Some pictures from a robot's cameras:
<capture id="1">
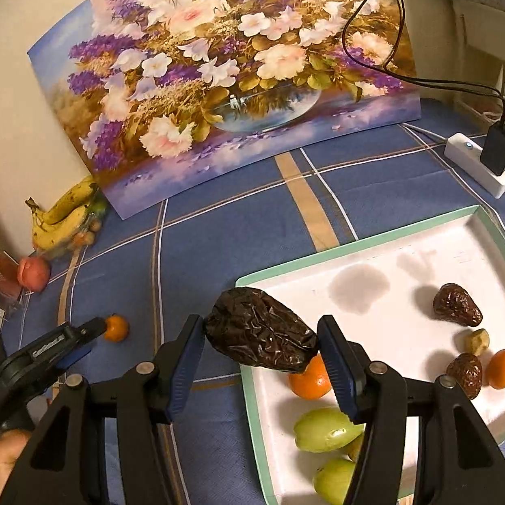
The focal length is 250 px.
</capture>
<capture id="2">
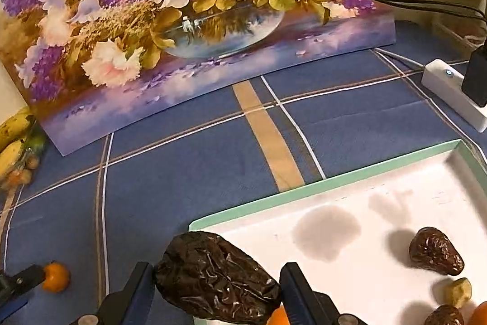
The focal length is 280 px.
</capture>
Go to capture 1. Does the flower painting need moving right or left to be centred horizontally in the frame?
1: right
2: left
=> 1: right
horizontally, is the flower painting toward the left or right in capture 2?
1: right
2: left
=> 2: left
